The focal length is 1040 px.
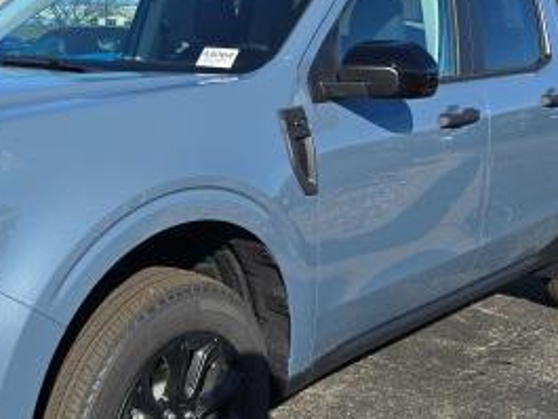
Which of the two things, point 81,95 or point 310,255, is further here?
point 310,255

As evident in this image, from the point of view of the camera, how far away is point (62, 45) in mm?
3596

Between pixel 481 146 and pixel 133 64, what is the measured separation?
1.42 meters

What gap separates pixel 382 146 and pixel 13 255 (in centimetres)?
151

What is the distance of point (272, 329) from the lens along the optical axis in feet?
10.4

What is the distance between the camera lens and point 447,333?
5219 millimetres

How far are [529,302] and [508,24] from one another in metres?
1.92

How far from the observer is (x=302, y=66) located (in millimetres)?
3139

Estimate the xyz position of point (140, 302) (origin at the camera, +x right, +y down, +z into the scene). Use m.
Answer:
(-0.34, 0.23, 2.57)

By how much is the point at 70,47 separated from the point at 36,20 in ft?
1.21

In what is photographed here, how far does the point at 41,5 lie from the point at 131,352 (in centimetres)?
190

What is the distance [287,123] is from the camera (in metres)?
3.02

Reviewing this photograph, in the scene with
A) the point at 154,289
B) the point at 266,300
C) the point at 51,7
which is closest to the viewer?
the point at 154,289

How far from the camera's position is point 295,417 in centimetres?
403

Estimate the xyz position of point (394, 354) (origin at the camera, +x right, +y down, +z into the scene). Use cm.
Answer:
(51, 65, 482)

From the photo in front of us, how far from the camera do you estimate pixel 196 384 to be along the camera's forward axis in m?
2.85

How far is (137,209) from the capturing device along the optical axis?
251cm

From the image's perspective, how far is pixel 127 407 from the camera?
103 inches

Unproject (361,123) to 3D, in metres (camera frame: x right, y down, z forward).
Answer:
(0.25, -0.27, 3.29)

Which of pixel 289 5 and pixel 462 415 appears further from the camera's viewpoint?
pixel 462 415

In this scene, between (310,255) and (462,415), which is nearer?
(310,255)

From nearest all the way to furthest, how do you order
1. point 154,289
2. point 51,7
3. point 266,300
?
point 154,289 < point 266,300 < point 51,7

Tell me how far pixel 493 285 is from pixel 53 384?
2434 mm
